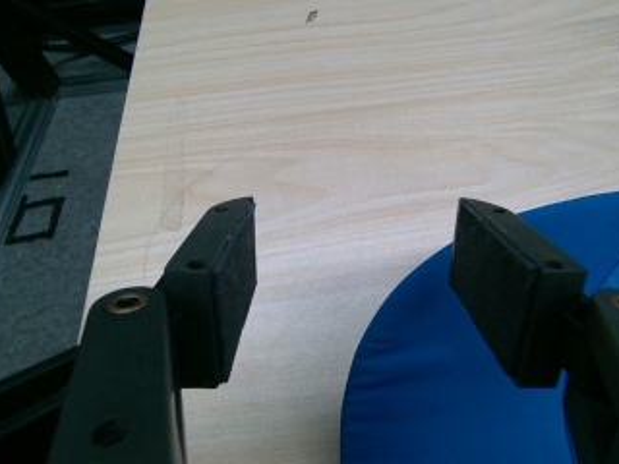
**Question:** Please give distance of the spot at (573, 91) from the spot at (329, 399). Report lengths in millimetres.
**Answer:** 198mm

**Question:** Say whether the spot at (329, 399) sits closer to the lens than the spot at (86, 82) does.
**Answer:** yes

**Question:** Say the depth of the spot at (14, 308). Report lengths in millimetres.
**Answer:** 856mm

**Question:** Looking at this photo, what's the depth of the spot at (24, 159) in millimetres?
**Answer:** 1083mm

